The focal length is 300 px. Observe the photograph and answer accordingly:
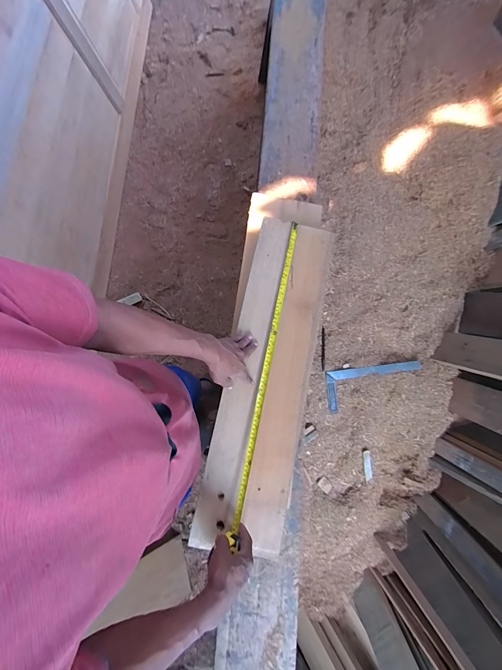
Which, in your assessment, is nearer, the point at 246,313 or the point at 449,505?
the point at 246,313

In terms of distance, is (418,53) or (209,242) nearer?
(418,53)

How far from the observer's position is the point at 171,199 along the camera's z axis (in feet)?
5.096

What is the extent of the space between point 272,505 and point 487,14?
1.716m

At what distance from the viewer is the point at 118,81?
1.476 metres

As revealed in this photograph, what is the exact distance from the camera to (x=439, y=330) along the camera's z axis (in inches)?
38.13

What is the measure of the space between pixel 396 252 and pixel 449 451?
0.659 metres

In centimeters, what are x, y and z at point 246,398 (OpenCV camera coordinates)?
(-0.9, 14.8, 69.5)

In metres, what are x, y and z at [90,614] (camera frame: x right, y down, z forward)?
(-0.128, 0.223, 0.237)

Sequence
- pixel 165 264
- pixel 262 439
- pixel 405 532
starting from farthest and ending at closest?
pixel 165 264 → pixel 405 532 → pixel 262 439

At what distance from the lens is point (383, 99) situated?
108.1 cm

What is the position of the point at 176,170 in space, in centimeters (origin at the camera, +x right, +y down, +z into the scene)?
(-39.7, -88.4, 158.9)

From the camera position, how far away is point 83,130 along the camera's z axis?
1248 millimetres

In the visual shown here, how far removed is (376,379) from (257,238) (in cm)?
56.8

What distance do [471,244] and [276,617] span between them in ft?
3.875

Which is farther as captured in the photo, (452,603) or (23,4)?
(23,4)

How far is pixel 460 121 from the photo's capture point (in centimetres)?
100.2

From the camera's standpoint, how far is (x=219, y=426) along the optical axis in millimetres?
695

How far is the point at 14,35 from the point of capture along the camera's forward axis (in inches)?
37.64

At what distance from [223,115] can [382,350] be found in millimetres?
1558

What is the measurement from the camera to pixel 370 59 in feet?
3.617

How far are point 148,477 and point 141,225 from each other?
140.7 centimetres

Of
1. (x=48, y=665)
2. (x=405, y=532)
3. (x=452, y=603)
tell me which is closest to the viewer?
(x=48, y=665)
